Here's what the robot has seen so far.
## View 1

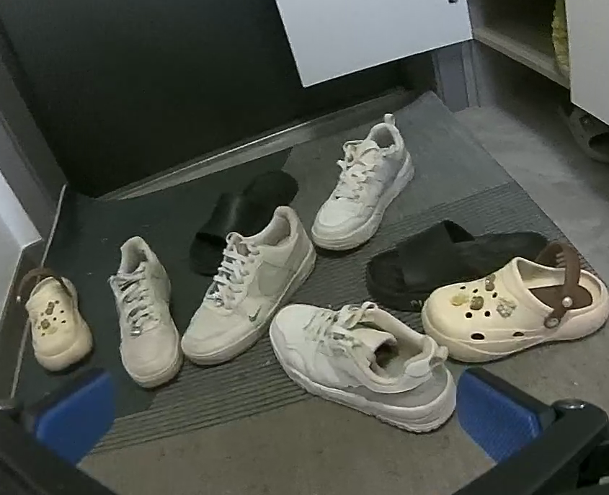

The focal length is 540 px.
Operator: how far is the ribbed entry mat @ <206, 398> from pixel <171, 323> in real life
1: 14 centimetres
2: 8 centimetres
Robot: 1
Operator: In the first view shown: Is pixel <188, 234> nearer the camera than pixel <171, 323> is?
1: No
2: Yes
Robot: 1
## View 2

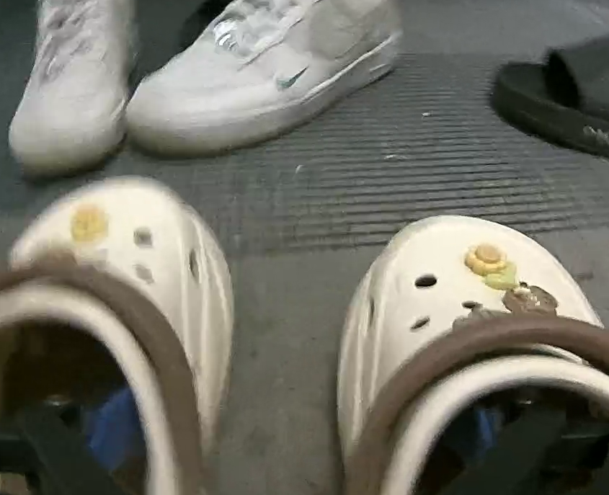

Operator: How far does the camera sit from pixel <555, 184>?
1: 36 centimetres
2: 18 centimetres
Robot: 1
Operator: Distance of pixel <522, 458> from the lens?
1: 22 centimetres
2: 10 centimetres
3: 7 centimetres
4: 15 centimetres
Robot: 3
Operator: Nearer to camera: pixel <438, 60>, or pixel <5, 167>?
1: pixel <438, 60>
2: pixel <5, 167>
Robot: 2
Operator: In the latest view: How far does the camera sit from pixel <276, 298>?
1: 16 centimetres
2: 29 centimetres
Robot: 2
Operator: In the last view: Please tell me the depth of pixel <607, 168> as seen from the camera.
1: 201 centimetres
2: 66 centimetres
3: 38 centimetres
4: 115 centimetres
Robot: 3
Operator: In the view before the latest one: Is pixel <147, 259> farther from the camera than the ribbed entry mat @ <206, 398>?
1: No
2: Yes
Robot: 2
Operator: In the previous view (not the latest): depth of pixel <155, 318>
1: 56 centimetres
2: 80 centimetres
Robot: 2
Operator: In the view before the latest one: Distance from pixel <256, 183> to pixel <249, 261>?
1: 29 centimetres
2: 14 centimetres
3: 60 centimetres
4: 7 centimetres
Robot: 1
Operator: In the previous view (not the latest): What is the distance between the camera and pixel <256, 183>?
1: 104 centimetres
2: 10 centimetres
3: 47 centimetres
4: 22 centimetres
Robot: 1
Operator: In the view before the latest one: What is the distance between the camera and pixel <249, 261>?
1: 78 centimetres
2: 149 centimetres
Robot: 1
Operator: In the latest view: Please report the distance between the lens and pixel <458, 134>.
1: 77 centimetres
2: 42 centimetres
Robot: 2
